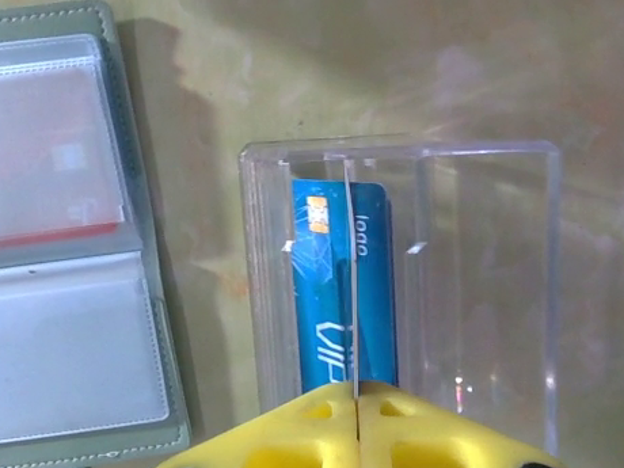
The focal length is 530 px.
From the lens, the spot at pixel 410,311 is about 8 in away.
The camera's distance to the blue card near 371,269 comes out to 6 in.
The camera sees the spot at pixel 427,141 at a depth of 7 in.
